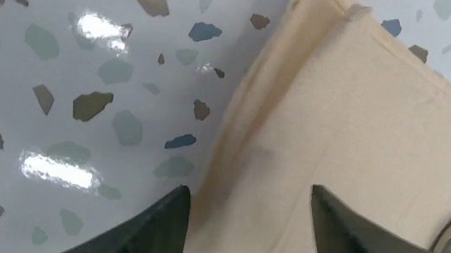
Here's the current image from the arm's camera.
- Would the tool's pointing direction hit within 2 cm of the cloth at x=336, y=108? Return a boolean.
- False
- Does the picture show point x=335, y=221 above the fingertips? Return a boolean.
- False.
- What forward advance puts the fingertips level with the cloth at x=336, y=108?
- 6.1 cm.
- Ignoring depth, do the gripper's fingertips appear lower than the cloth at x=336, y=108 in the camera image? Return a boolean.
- True.
